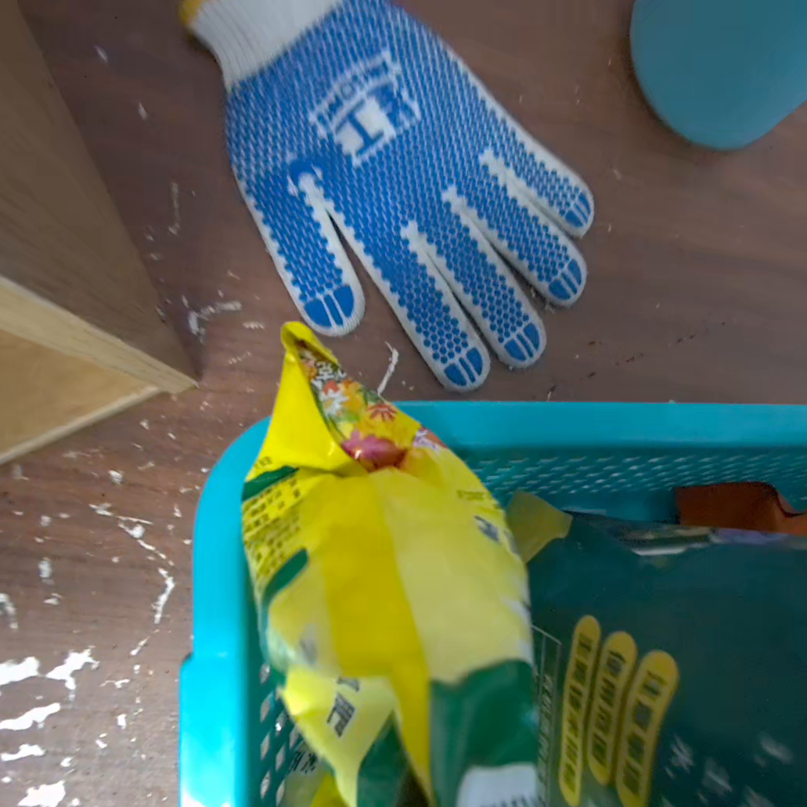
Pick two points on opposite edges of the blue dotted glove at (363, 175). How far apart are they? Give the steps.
True size ≈ 13.1 cm
Edges: (275, 264), (469, 70)
Size in pixels = √((469 − 275)² + (264 − 70)²) = 274 px
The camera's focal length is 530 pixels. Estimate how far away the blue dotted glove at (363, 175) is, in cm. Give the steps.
Depth = focal length × true size ÷ size in pixels = 530 × 13.1 ÷ 274 = 25.3 cm
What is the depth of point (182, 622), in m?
0.231
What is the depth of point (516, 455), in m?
0.165
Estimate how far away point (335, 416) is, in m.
0.100
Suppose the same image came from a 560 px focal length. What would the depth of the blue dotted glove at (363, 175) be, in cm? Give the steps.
Depth = focal length × true size ÷ size in pixels = 560 × 13.1 ÷ 274 = 26.8 cm
